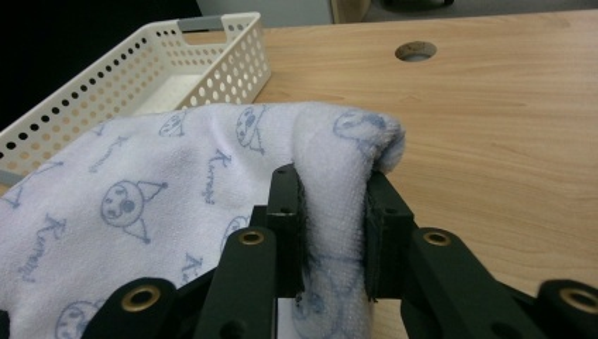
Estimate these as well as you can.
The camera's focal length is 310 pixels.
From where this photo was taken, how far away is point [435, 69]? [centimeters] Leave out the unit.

34.9

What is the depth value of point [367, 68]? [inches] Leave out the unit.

15.1

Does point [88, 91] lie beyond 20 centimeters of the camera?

Yep

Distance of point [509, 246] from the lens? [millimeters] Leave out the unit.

203

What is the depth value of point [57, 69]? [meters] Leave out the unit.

1.001

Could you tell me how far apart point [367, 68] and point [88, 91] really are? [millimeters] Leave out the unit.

359

